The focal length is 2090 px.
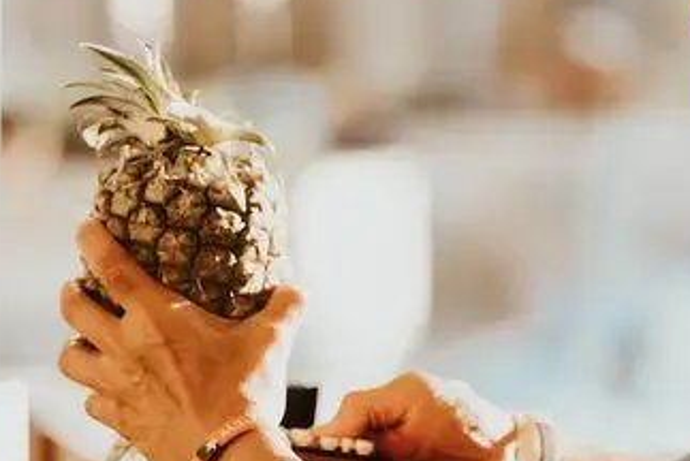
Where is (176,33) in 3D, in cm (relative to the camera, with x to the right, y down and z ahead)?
(-46, -54, 570)

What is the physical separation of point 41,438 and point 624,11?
114 inches

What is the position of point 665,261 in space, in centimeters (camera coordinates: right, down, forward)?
(85, 8, 557)

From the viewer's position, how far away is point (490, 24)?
5.61m

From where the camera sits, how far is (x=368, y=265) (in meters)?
5.72

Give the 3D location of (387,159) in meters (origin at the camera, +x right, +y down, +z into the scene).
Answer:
(0.11, -0.19, 5.62)

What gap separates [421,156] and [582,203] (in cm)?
45

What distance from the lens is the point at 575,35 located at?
562 centimetres

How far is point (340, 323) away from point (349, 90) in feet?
2.05

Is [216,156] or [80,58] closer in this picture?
[216,156]

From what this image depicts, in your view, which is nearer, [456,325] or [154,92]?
[154,92]

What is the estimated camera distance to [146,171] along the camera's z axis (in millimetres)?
1641

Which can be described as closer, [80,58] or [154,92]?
[154,92]

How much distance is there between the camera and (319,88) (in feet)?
18.5

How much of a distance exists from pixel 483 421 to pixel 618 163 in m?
3.51

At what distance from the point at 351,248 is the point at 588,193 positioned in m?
0.65

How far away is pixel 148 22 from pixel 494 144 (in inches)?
38.8

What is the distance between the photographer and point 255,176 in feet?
5.50

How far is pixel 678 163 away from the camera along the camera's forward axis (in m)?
5.56

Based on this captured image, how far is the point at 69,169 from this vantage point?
5.70 meters

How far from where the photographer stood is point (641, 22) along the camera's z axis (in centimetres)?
555
